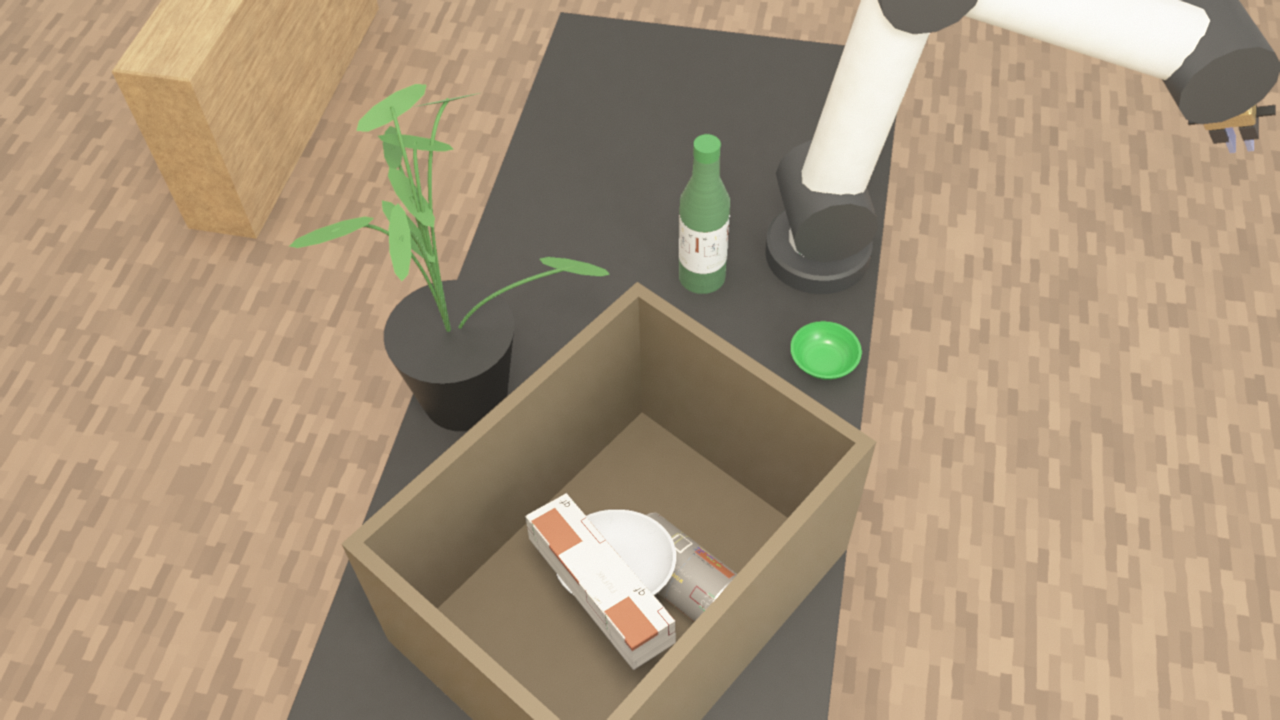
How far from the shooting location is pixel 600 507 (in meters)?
1.307

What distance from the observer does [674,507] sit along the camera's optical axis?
1305 mm

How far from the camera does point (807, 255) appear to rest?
4.699ft

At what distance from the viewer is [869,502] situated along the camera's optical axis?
206.8 centimetres

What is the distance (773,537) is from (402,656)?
1.412 ft

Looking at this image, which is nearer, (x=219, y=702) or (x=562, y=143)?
(x=562, y=143)

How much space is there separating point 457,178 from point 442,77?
34.0 cm

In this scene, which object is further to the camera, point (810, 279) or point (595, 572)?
point (810, 279)

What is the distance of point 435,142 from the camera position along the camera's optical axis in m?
1.121

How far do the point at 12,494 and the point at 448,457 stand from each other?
140.1 centimetres

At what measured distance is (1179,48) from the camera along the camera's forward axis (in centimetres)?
120.1

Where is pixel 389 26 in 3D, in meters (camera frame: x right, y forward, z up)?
(-0.615, 2.870, 0.819)

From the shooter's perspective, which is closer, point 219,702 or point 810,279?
point 810,279

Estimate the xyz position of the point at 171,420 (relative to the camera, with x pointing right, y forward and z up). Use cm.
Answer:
(-88.2, 219.8, -11.4)

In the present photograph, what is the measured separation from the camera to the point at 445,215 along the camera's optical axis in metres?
2.494

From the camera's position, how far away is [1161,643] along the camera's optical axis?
6.251 ft

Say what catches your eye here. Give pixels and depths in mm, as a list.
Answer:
- bottle [704, 221]: 1380 mm

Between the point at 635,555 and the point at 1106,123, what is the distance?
6.277ft
